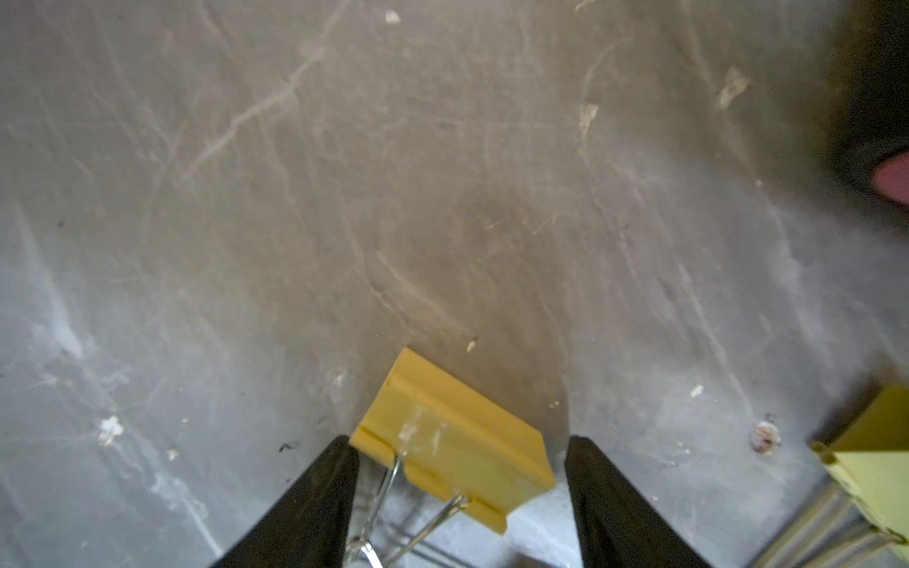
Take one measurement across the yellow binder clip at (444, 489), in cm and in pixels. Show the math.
Physical span ~ 5.2 cm
Endpoints: (353, 432), (506, 528)
Span in pixels = sqrt((506 - 353)**2 + (528 - 432)**2) = 181 px
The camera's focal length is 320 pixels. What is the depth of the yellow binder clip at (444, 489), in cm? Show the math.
Distance from the camera = focal length * physical span / span in pixels = 320 * 5.2 / 181 = 9.2 cm
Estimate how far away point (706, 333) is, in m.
0.101
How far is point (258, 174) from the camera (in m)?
0.093
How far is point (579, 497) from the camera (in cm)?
8.1
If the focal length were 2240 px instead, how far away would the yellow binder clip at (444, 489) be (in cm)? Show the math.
Distance from the camera = focal length * physical span / span in pixels = 2240 * 5.2 / 181 = 64.4 cm
